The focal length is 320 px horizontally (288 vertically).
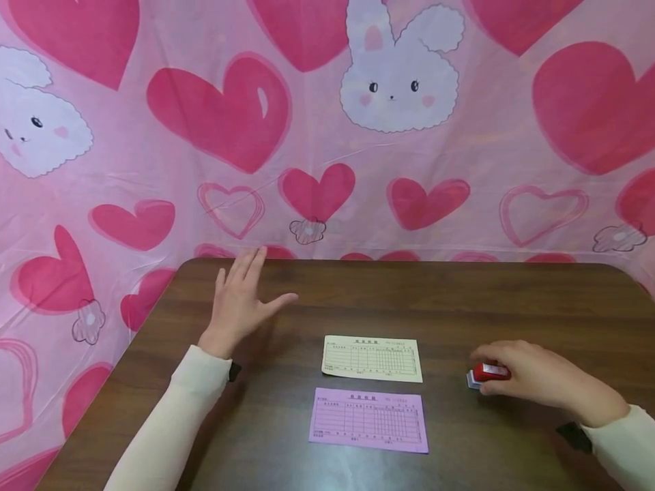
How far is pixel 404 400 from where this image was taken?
504 mm

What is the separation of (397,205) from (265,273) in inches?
13.71

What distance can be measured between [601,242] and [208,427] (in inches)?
32.79

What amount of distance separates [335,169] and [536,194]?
1.238 feet

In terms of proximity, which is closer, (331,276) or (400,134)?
(400,134)

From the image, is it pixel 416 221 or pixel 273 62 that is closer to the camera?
pixel 273 62

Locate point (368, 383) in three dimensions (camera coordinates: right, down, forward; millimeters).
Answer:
(66, 252, 527)

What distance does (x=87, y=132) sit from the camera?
20.08 inches

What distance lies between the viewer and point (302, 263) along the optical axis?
2.525 feet

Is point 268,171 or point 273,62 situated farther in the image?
point 268,171

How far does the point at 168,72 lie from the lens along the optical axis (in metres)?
0.483

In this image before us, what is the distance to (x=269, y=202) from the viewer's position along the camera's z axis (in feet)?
2.201

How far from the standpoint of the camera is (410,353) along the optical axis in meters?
0.565

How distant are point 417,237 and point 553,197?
255 mm

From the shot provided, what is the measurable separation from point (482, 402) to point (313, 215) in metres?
0.466

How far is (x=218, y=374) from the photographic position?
42.7 cm

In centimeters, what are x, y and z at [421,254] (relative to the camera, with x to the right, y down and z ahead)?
(21.4, 2.2, 73.6)

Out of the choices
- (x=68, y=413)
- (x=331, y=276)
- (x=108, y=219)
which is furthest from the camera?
(x=331, y=276)

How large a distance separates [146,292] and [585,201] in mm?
937

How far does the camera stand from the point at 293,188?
637 mm

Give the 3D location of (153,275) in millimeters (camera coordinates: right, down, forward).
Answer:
(-410, 79, 728)

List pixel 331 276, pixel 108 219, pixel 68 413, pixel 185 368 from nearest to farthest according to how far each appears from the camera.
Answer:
1. pixel 185 368
2. pixel 68 413
3. pixel 108 219
4. pixel 331 276

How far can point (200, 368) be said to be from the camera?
0.421 m
